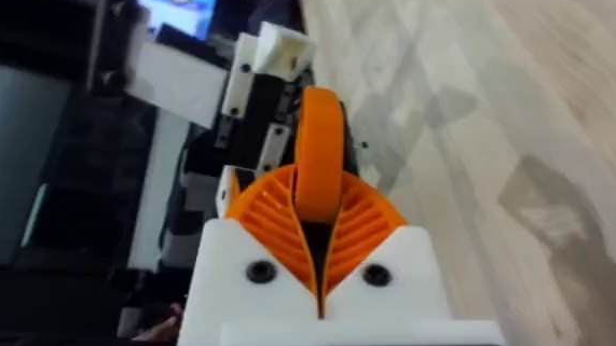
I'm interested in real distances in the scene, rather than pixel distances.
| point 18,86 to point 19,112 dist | 0.19 metres. |
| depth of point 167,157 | 2.38 metres. |
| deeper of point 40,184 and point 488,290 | Point 40,184. |
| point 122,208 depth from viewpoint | 2.58 metres. |
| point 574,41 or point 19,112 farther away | Point 19,112. |
